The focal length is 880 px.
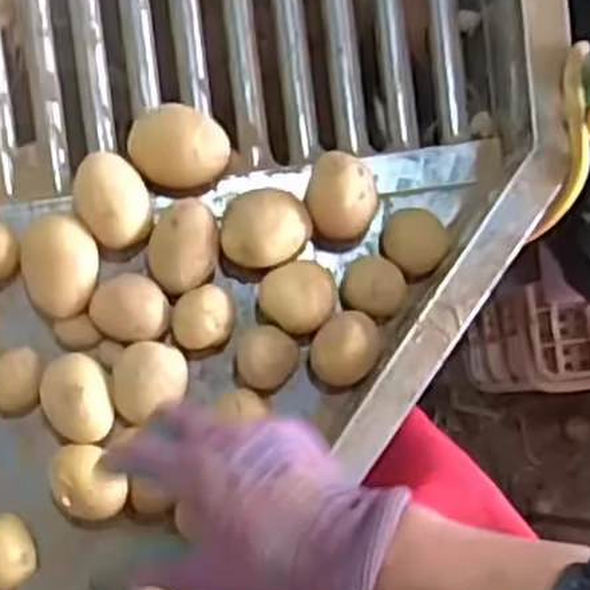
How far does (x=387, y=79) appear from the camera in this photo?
57.7 centimetres

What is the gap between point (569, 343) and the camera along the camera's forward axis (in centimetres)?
106.4

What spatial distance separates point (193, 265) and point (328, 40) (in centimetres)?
16.7

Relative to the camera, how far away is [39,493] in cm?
53.4

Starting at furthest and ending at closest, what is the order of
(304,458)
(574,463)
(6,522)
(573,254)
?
1. (574,463)
2. (573,254)
3. (6,522)
4. (304,458)

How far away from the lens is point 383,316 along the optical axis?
0.534 metres

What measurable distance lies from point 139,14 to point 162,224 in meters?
0.139

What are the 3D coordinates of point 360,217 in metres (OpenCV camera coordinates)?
(0.036, -0.042, 0.525)

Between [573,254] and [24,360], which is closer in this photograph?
[24,360]

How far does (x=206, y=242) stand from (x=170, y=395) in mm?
91

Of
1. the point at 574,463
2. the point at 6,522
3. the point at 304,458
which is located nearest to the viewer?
the point at 304,458

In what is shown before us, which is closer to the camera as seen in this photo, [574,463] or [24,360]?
[24,360]

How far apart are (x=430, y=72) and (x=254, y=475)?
0.303 m

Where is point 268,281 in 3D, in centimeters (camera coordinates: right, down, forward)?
(-1.7, -0.7, 52.3)

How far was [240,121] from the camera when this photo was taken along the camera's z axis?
1.857 ft

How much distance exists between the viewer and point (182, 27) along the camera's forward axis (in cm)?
56.9

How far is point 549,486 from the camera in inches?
51.13

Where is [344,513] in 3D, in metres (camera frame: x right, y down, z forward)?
(0.022, 0.096, 0.382)

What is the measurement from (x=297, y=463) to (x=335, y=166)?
0.198 meters

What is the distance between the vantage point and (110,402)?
51.2cm

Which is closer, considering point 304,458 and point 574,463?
point 304,458

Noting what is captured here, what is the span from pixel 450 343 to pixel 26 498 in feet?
0.906

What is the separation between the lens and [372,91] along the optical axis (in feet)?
1.892
